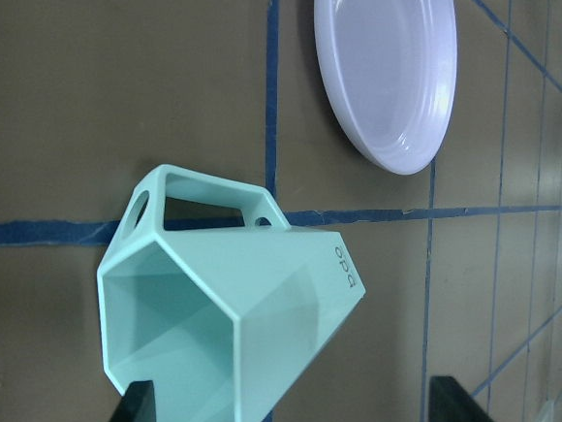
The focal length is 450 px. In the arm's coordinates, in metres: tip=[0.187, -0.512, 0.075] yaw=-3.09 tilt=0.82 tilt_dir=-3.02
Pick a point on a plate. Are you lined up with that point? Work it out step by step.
Plate: pixel (386, 45)
Where the gripper would land if lowered vertically: (282, 385)
Gap right in the picture ≈ 0.212 m
Gap up in the picture ≈ 0.185 m
Picture right, in the arm's axes = (cos(yaw), sin(yaw)) = (cos(-3.09), sin(-3.09)) = (-0.999, -0.052)
Picture up, in the arm's axes = (-sin(yaw), cos(yaw)) = (0.052, -0.999)
Move = gap right · picture right + gap up · picture up = 0.212 · (-0.999, -0.052) + 0.185 · (0.052, -0.999) = (-0.202, -0.196) m
Target = tip + move = (0.187, -0.512) + (-0.202, -0.196) = (-0.015, -0.708) m
Distance to move = √((-0.202)² + (-0.196)²) = 0.281 m
Lined up (within 0.02 m)? 0.281 ≥ 0.02, so no
